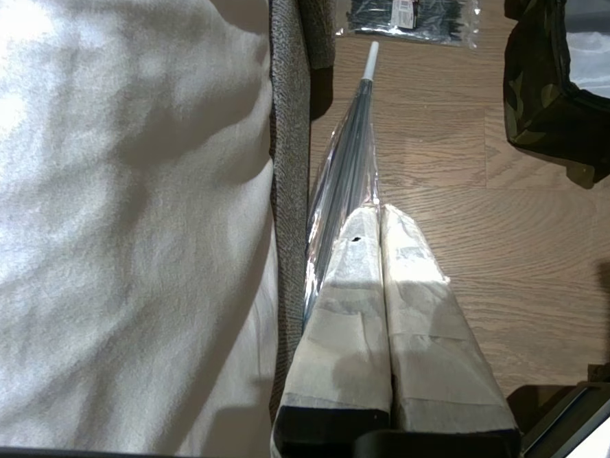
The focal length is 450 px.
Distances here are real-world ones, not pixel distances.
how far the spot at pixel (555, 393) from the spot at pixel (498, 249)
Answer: 21.7 centimeters
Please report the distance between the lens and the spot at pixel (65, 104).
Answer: 12.7 centimeters
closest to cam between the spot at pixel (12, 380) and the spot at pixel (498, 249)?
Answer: The spot at pixel (12, 380)
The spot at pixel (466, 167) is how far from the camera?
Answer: 66.7 centimeters
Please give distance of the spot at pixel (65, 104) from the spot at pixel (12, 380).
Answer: 7.3 centimeters
